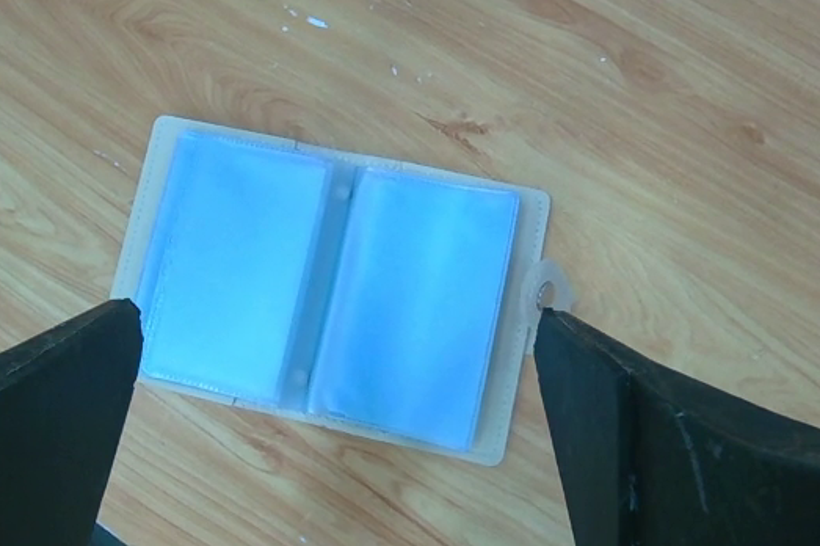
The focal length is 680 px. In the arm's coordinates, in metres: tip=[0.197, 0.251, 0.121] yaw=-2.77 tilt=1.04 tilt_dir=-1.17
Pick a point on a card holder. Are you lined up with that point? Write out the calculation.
Card holder: at (328, 269)
Where the gripper would land if lowered straight down: (365, 329)
Error right in the picture ≈ -0.013 m
Error up in the picture ≈ 0.023 m
Picture right, in the arm's axes = (cos(yaw), sin(yaw)) = (cos(-2.77), sin(-2.77)) = (-0.932, -0.363)
Picture up, in the arm's axes = (-sin(yaw), cos(yaw)) = (0.363, -0.932)
Move = error right × picture right + error up × picture up = -0.013 × (-0.932, -0.363) + 0.023 × (0.363, -0.932) = (0.020, -0.017) m
Goal = tip + move = (0.197, 0.251) + (0.020, -0.017) = (0.217, 0.234) m
Distance to move = √(0.020² + (-0.017)²) = 0.026 m
Lined up (within 0.02 m)? 0.026 ≥ 0.02, so no
